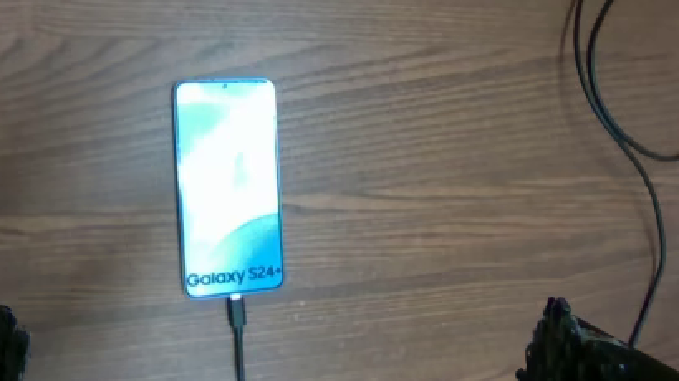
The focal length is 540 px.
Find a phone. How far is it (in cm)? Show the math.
Position in the image: (222, 106)
Edge pixels: (223, 80), (233, 292)
Size in pixels = √((233 − 223)² + (292 − 80)²) = 212 px
True size ≈ 15.6 cm
Depth = focal length × true size / size in pixels = 540 × 15.6 / 212 = 39.7 cm
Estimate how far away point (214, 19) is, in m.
0.409
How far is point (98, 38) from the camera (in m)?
0.384
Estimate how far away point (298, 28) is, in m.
0.429
